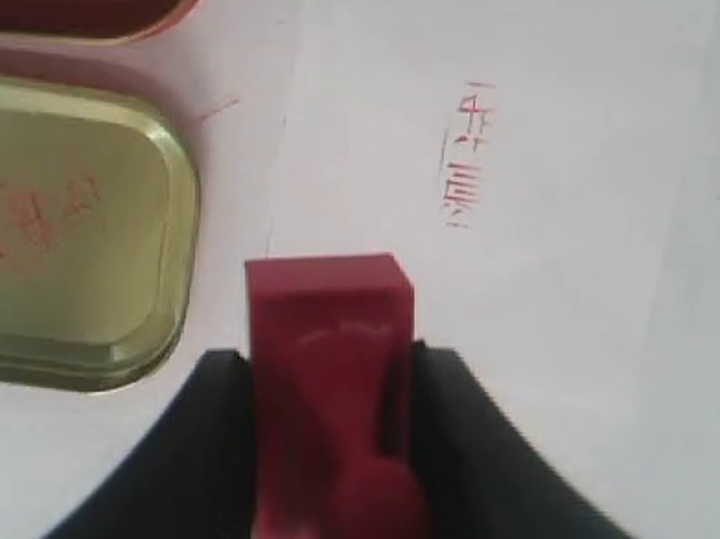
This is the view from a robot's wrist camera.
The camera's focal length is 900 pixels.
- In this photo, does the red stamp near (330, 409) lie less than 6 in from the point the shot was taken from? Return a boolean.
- true
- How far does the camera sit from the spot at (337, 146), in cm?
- ~24.2 cm
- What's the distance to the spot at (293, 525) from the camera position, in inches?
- ~4.5 in
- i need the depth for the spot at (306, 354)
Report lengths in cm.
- ~11.1 cm
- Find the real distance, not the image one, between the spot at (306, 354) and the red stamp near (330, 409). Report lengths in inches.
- ~0.3 in
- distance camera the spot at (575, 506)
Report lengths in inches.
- ~3.3 in
